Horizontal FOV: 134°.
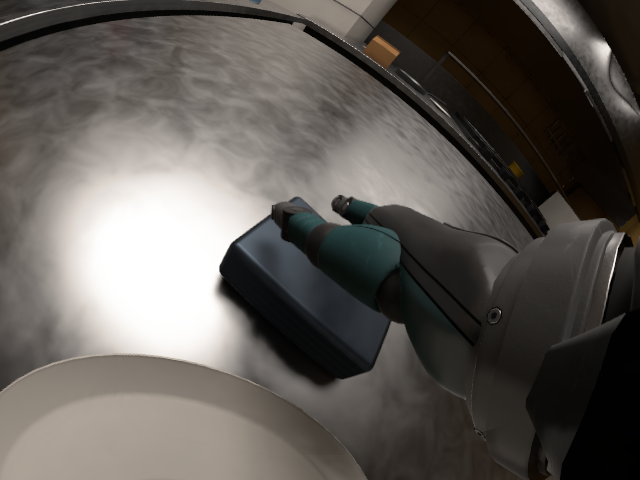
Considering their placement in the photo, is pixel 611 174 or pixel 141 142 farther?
pixel 611 174

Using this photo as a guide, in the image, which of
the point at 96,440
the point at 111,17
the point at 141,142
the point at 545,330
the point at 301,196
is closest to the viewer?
the point at 545,330

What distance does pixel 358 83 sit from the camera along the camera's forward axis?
85.7cm

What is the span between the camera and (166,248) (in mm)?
179

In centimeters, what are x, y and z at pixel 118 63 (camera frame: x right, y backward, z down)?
(-28.5, -25.5, -25.0)

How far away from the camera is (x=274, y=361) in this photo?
17.7 centimetres

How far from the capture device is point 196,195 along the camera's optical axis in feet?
0.724

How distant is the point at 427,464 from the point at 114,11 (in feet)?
3.372

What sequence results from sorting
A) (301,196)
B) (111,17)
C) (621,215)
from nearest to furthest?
(301,196) → (111,17) → (621,215)

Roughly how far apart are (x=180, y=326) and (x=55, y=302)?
8.8 cm

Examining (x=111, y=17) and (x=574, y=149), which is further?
(x=574, y=149)

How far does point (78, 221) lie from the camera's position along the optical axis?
144mm

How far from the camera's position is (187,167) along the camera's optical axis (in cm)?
23.2

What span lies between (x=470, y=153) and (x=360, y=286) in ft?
7.209

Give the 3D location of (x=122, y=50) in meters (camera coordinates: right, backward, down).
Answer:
(-0.309, -0.275, -0.297)

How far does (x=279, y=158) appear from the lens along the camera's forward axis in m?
0.319

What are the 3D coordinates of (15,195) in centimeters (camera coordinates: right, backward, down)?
(-23.5, -11.4, -3.4)

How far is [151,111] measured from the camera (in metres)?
0.244

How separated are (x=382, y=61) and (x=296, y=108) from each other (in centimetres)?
173.5

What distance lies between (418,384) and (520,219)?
2.694 metres

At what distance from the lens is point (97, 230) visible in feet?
0.496

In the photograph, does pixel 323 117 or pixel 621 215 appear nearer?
pixel 323 117

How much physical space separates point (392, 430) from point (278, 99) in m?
0.482
